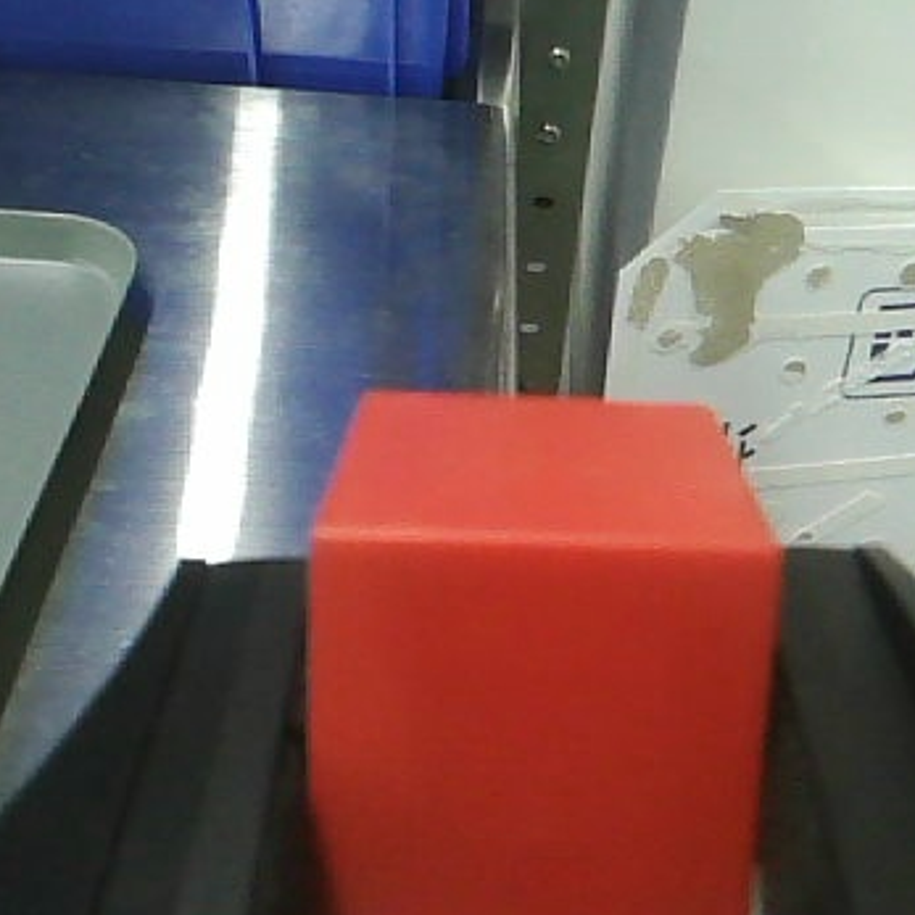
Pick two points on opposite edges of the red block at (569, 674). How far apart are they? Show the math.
True size ≈ 3.2 cm
Edge pixels: (309, 666), (767, 681)
Size in pixels = √((767 − 309)² + (681 − 666)²) = 458 px
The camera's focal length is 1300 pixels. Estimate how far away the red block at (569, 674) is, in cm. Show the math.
Depth = focal length × true size / size in pixels = 1300 × 3.2 / 458 = 9.1 cm
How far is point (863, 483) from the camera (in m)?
1.03
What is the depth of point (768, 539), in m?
0.09
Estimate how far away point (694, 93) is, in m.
0.83
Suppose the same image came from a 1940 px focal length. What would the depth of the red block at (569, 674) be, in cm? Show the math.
Depth = focal length × true size / size in pixels = 1940 × 3.2 / 458 = 13.6 cm
